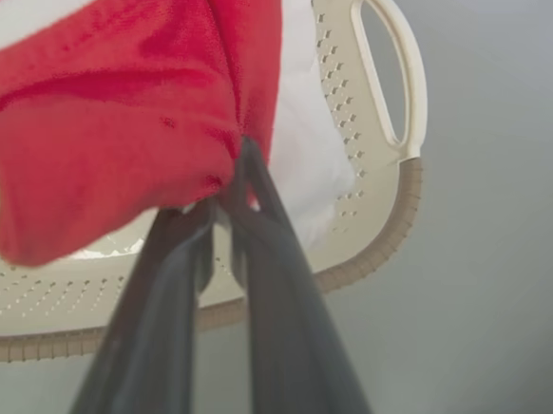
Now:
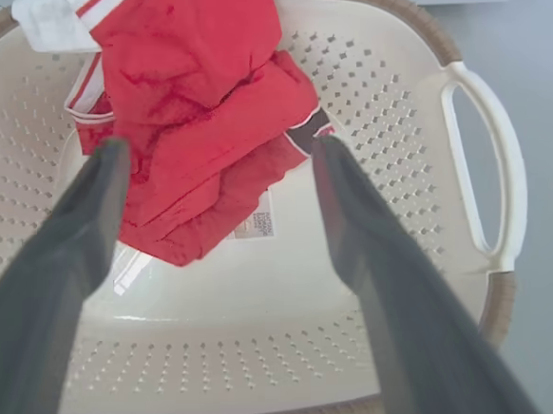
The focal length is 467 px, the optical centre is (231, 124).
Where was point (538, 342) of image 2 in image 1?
[457, 236]
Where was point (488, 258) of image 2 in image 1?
[398, 150]
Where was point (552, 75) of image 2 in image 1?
out of view
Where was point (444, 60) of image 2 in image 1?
out of view
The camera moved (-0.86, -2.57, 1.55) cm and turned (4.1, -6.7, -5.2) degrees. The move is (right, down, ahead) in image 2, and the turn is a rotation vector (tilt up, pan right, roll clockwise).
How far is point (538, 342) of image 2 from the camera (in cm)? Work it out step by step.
Match in image 1: (457, 236)
Lens distortion: too large to triangulate
Depth by eye ≈ 36.8 cm
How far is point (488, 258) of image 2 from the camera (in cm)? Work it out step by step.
Match in image 1: (398, 150)
Lens distortion: small
Without the rotation = (398, 150) rotated by (-4.1, 6.7, 5.2) degrees = (459, 204)
Shift in y = 204 - 258 = -54 px
Pixels from centre = 204 - 124 = 80 px
Depth = (focal length * move down - pixels from centre * move ahead) / shift = (467 * (-2.57) - 80 * 1.55) / (-54) = (-1200.19 - 124) / (-54) = -1324.19 / (-54) = 24.5 cm
